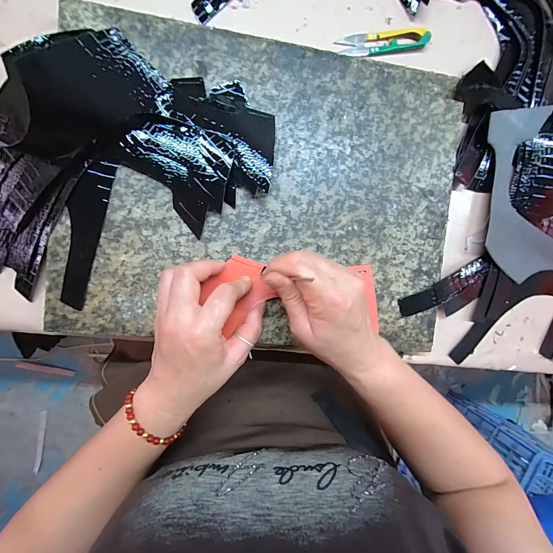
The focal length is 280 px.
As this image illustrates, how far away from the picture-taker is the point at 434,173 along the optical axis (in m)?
0.306

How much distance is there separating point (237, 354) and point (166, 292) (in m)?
0.083

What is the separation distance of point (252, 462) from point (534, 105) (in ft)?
1.559

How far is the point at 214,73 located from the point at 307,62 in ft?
0.301

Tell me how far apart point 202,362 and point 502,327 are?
1.189 ft

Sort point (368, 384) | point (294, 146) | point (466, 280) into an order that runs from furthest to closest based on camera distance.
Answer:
point (466, 280) → point (294, 146) → point (368, 384)

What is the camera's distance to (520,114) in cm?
32.3

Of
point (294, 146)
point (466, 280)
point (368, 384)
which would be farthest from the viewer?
point (466, 280)

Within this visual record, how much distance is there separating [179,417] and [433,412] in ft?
0.773

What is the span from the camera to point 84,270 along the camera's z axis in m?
0.267

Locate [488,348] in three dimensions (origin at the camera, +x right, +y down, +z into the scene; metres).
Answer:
(0.262, 0.089, 0.351)

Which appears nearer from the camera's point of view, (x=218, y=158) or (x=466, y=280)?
(x=218, y=158)

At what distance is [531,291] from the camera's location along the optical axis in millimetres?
354

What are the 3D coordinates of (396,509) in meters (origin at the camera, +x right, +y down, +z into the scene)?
(0.084, 0.163, 0.198)

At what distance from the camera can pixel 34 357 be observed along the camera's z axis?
0.901m

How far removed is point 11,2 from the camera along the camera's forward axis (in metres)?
0.264

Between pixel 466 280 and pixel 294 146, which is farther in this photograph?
pixel 466 280

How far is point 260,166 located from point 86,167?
15.7cm

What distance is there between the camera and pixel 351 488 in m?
0.209

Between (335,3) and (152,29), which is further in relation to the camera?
(335,3)

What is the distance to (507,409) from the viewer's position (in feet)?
3.810

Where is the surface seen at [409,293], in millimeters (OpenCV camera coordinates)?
(146, 19, 311)

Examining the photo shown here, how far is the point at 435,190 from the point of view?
12.07 inches
